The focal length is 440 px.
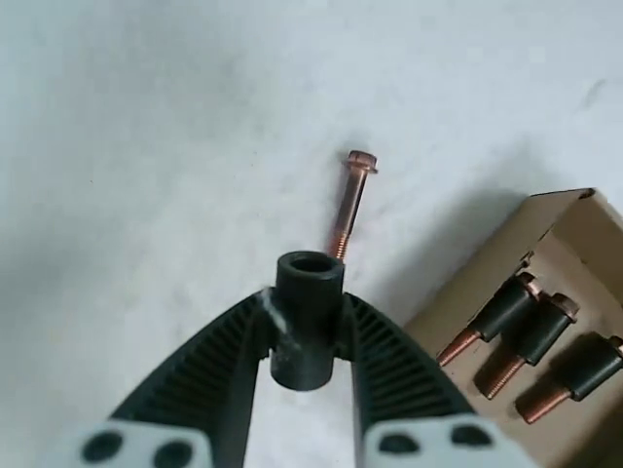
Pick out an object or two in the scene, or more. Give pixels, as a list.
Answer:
- open brown cardboard box [560, 226]

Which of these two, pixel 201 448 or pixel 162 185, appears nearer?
pixel 201 448

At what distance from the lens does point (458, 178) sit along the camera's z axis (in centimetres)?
23.8

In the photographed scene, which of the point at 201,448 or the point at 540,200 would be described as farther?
the point at 540,200

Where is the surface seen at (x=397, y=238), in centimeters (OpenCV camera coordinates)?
(4.1, 0.2, 23.5)

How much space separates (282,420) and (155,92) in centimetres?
17.9

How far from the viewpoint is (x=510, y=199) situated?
0.792ft

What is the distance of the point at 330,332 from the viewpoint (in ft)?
0.402

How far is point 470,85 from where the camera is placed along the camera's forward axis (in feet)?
0.784

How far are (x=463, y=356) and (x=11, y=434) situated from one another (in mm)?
237

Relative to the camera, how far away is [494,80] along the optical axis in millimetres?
241

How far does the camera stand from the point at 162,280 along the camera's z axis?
22.1 cm

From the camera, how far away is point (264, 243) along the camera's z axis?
0.742 ft

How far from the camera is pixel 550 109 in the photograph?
0.245m

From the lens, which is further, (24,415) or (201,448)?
(24,415)

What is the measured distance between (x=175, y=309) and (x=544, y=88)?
231 millimetres

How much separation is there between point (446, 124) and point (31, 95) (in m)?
0.207

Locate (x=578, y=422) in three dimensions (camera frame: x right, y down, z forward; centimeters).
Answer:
(14.9, 10.8, 25.4)
